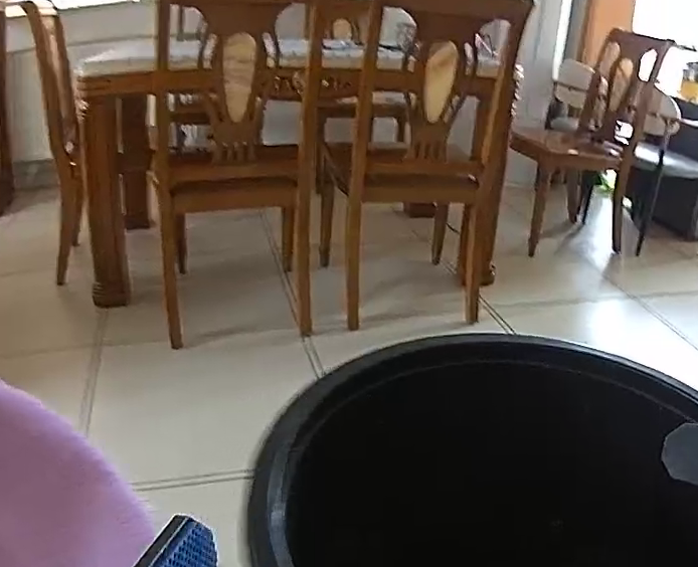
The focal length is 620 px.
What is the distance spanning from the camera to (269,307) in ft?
6.68

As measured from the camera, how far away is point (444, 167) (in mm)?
1812

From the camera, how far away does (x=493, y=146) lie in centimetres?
182.8

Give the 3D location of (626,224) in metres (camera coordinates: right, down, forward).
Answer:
(1.379, -0.319, 2.900)

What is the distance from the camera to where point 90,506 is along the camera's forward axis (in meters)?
0.25

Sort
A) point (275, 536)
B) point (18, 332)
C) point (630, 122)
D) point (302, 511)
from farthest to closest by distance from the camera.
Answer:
point (630, 122)
point (18, 332)
point (302, 511)
point (275, 536)

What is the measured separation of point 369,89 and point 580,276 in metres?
1.32

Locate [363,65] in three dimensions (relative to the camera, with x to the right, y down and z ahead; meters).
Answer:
(0.023, -0.581, 1.592)

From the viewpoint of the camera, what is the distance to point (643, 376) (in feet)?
1.18

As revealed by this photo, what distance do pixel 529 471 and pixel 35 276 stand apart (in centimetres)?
223.8

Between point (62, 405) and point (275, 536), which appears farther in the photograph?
point (62, 405)

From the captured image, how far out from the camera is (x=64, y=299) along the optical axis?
202.7 centimetres

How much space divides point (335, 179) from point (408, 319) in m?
0.51

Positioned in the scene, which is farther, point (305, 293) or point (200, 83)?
point (305, 293)

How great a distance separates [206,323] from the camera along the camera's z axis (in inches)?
75.91

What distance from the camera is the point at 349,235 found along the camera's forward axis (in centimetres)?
183.8

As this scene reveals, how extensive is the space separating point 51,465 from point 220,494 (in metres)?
1.08

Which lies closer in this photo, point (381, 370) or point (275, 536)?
point (275, 536)

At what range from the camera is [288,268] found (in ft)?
7.55

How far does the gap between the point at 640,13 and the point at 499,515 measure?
3923 millimetres

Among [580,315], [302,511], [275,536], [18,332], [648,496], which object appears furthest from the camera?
[580,315]

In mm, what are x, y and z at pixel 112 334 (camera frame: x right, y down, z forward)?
(-748, 142, 1845)

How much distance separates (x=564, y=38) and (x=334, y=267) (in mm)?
2133
